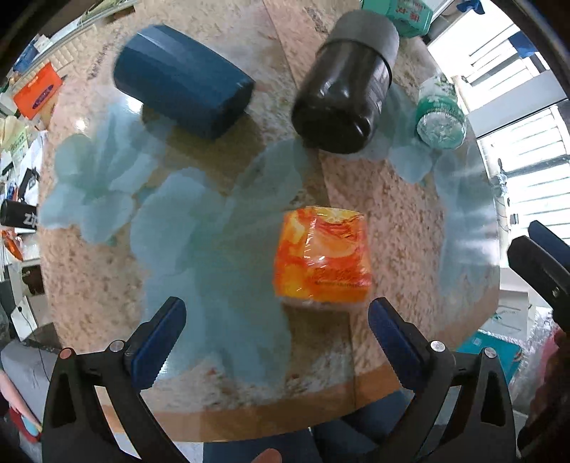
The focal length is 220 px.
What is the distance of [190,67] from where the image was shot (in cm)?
10.9

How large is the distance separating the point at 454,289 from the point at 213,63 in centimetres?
34.6

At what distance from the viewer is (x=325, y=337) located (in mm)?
180

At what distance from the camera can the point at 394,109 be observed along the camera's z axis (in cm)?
20.4

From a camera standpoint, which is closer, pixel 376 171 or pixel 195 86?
pixel 195 86

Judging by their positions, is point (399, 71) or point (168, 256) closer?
point (168, 256)

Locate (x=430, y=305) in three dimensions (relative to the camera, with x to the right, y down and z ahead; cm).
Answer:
(17.4, 8.0, 20.1)

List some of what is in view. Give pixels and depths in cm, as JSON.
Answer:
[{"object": "green plastic bottle", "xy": [440, 118], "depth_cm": 16.0}, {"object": "round stone table", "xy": [392, 221], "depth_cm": 19.5}, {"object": "orange cup", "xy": [322, 258], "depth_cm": 12.0}, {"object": "black flask", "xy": [346, 89], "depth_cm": 12.0}, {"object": "dark blue cup", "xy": [185, 82], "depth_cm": 11.2}]

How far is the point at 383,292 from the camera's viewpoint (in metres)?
0.191

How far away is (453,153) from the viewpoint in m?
0.219

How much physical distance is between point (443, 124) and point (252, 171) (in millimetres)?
210

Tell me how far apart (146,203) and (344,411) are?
0.294 m

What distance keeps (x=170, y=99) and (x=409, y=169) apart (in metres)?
0.237

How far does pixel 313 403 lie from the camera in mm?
177

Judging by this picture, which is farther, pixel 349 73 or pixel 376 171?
pixel 376 171

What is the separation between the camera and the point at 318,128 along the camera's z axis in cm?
14.6

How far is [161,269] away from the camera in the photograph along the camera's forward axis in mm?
161

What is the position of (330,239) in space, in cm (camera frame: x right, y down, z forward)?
(2.9, 0.2, 12.5)
